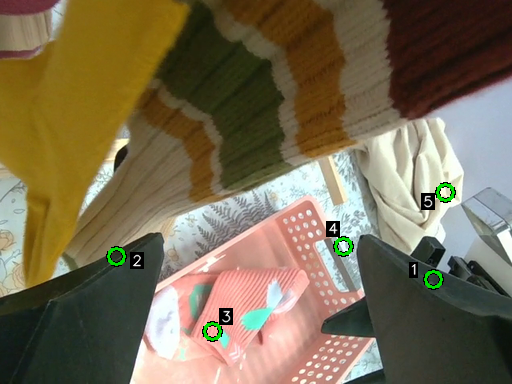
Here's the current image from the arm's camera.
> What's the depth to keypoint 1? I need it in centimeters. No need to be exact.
around 9 centimetres
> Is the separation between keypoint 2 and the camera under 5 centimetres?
no
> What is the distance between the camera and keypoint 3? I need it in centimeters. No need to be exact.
around 36 centimetres
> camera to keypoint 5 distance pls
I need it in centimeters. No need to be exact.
around 64 centimetres
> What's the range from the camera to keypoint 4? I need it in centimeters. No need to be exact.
around 58 centimetres
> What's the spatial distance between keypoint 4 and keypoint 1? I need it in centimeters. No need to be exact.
around 51 centimetres
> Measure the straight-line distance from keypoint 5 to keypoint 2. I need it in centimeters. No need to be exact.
around 66 centimetres
